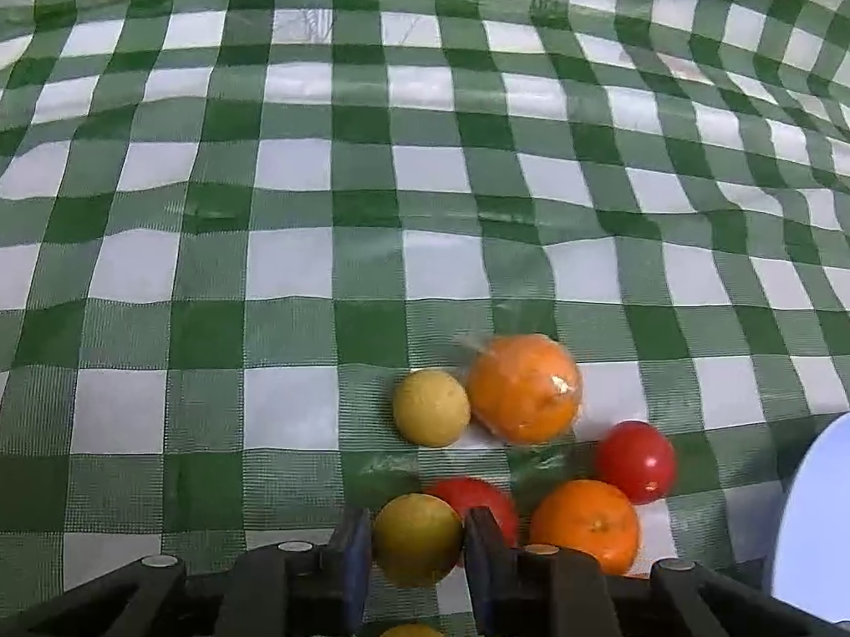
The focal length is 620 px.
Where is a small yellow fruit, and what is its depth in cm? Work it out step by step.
Pixel: (430, 410)
Endpoints: (431, 369), (431, 447)
Size in the image = 447 − 369 = 78 px
Actual size ≈ 2.6 cm
Distance = focal length × actual size / size in the image = 620 × 2.6 / 78 = 20.7 cm
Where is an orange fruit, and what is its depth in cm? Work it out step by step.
Pixel: (523, 383)
Endpoints: (467, 389), (581, 389)
Size in the image = 581 − 467 = 114 px
Actual size ≈ 3.8 cm
Distance = focal length × actual size / size in the image = 620 × 3.8 / 114 = 20.7 cm
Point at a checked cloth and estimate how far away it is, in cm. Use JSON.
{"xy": [272, 112], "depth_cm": 27.1}
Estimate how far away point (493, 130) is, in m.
0.29
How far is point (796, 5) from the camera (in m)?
0.34
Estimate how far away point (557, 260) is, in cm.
25.7
